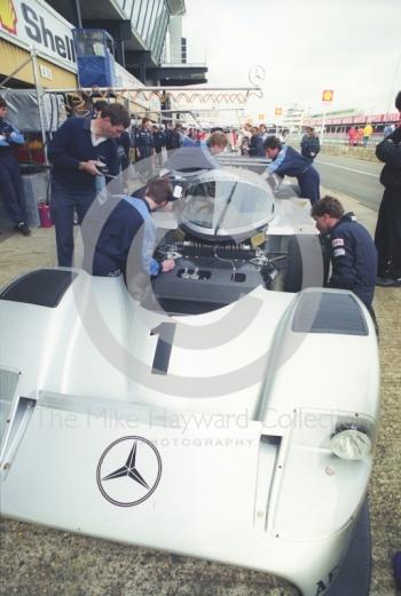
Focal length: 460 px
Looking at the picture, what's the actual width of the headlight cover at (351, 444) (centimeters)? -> 18.1 centimeters
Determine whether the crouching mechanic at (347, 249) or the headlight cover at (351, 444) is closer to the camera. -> the headlight cover
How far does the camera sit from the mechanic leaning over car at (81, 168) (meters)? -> 4.349 meters
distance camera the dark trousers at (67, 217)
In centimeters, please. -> 455.4 centimeters
